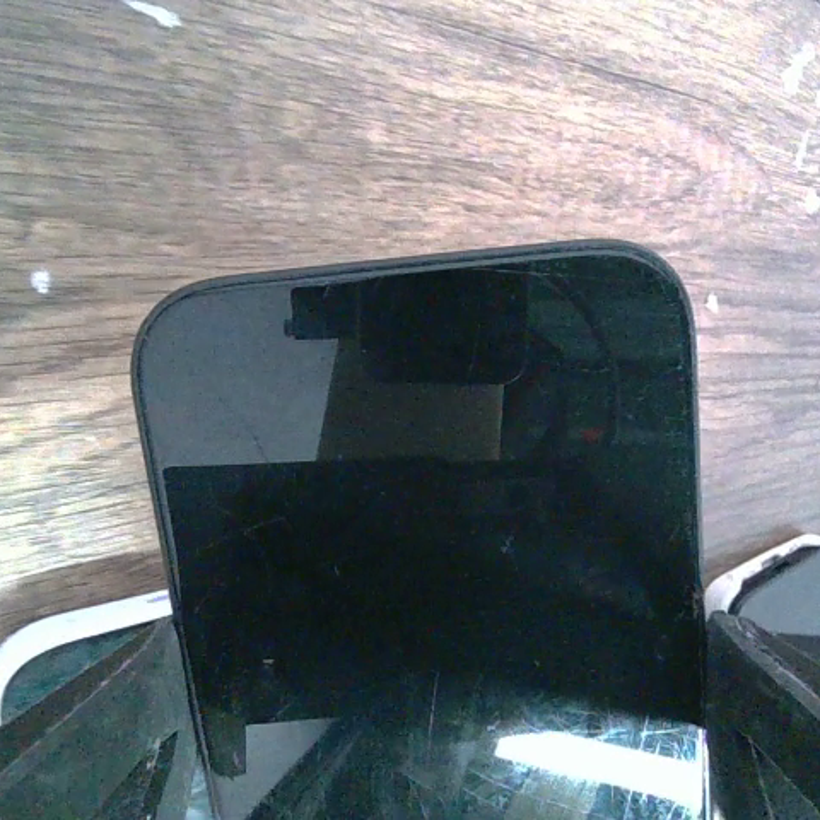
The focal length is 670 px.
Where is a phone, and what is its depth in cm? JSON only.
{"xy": [424, 465], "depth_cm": 9.1}
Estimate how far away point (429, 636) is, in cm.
9.4
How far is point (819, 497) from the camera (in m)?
0.28
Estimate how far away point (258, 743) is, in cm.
9.3
